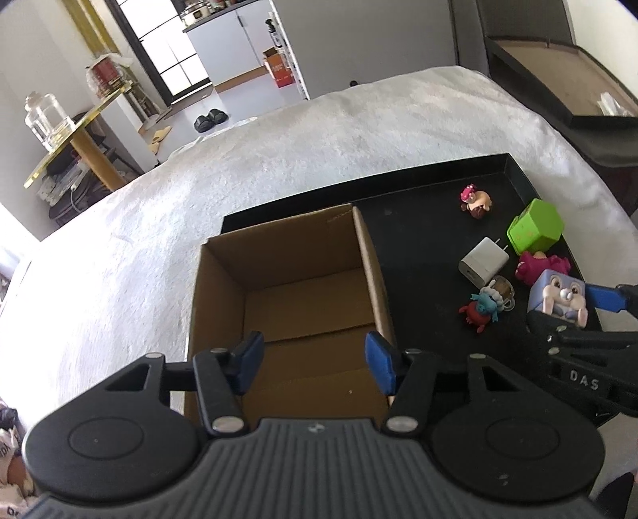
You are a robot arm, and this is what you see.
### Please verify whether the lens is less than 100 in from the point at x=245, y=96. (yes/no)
yes

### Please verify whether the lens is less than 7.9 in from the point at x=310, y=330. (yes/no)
no

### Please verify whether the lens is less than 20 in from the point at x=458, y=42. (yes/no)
no

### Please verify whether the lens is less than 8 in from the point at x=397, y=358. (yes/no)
yes

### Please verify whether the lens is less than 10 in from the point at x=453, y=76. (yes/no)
no

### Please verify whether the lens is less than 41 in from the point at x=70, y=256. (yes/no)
yes

